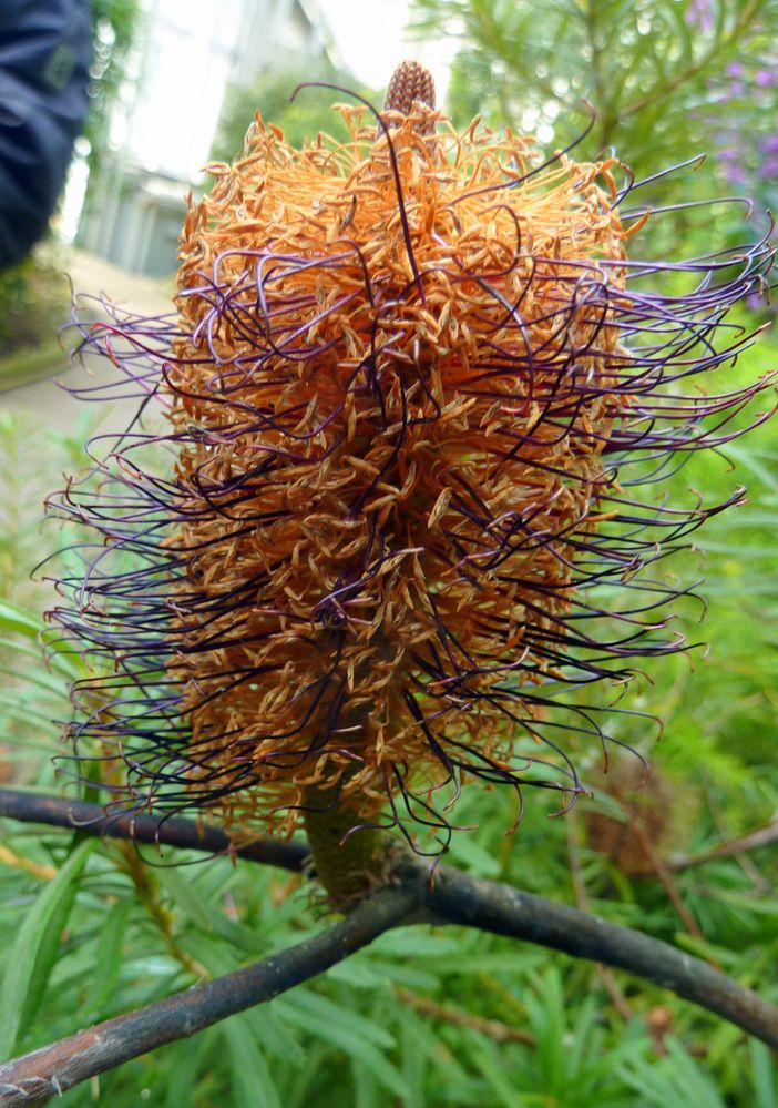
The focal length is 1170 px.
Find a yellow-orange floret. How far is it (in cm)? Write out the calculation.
Pixel: (384, 453)
Endpoints: (289, 824), (439, 120)
Apparent size = √((439 - 289)² + (824 - 120)²) = 720 px
Actual size ≈ 10.4 cm
Depth = focal length × actual size / apparent size = 1170 × 10.4 / 720 = 16.9 cm
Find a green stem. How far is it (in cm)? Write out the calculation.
Pixel: (344, 850)
Endpoints: (317, 789), (364, 896)
Apparent size = √((364 - 317)² + (896 - 789)²) = 117 px
Actual size ≈ 1.8 cm
Depth = focal length × actual size / apparent size = 1170 × 1.8 / 117 = 18.0 cm
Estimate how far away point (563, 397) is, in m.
0.164
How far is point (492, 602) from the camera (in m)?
0.172
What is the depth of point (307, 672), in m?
0.172
